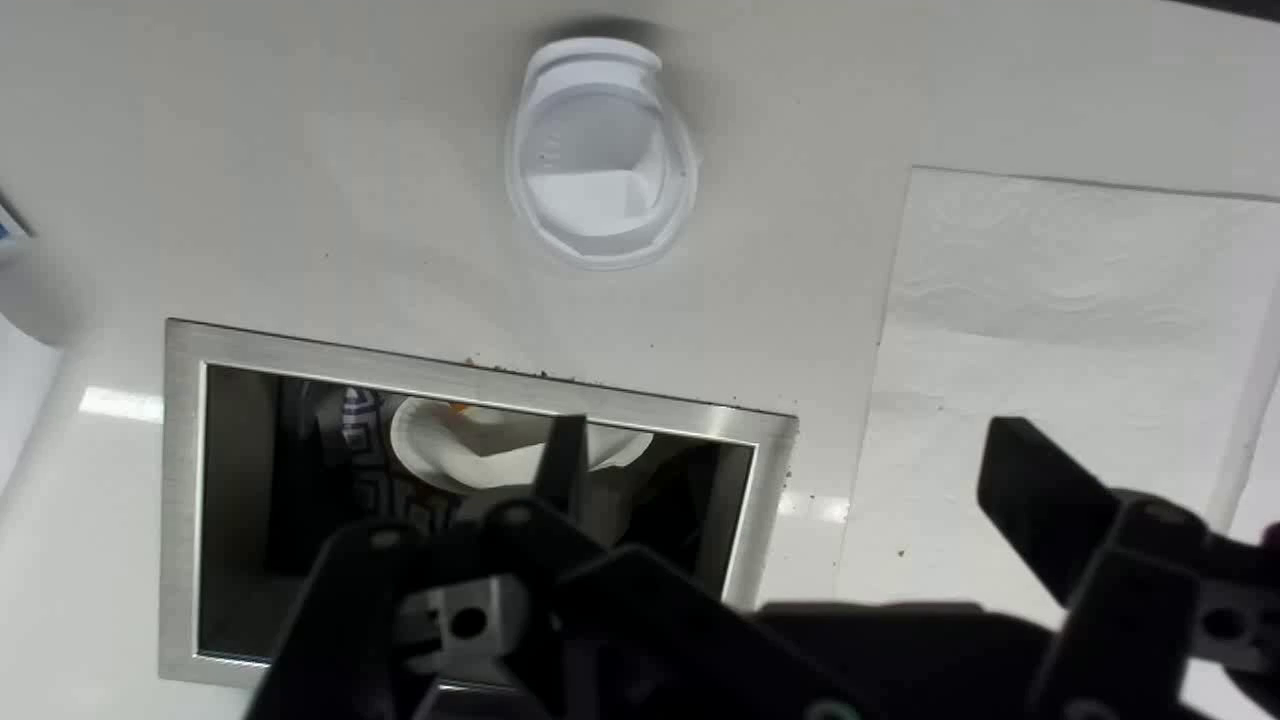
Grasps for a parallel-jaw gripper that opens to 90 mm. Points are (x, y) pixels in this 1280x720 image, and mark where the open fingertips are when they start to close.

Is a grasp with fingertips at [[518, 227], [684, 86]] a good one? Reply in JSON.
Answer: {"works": true}

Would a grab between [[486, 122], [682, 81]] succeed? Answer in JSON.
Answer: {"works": true}

